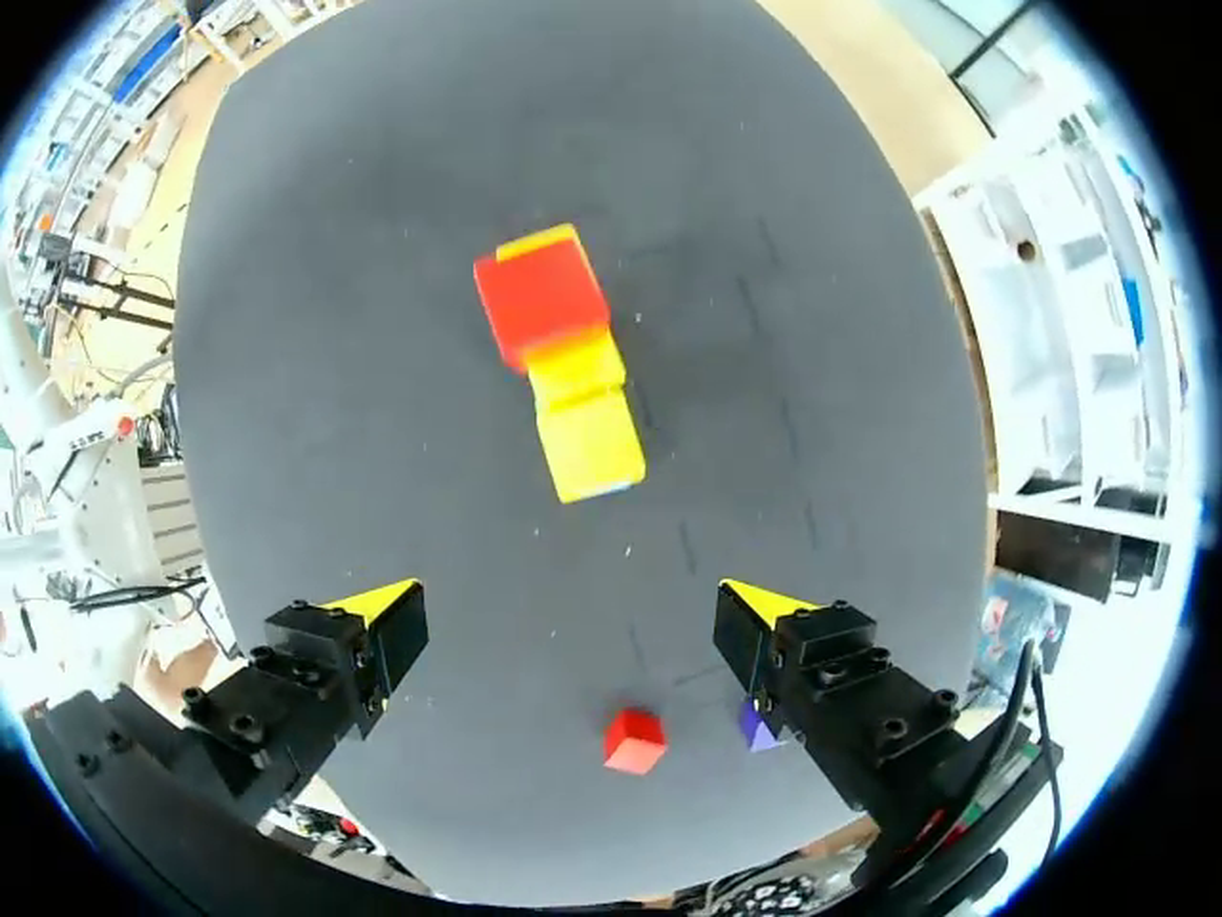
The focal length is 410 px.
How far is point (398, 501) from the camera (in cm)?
22.1
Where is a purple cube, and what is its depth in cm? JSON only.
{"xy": [753, 726], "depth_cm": 20.4}
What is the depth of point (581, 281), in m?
0.103
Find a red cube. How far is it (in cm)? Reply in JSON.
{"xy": [634, 746], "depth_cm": 19.4}
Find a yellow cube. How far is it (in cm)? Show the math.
Location: (592, 447)
Endpoints: (546, 460), (634, 434)
Size in the image = √((634 − 546)² + (460 − 434)²) = 92 px
Physical size ≈ 2.9 cm
Distance = focal length × physical size / size in the image = 410 × 2.9 / 92 = 12.9 cm
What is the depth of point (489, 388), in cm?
21.9
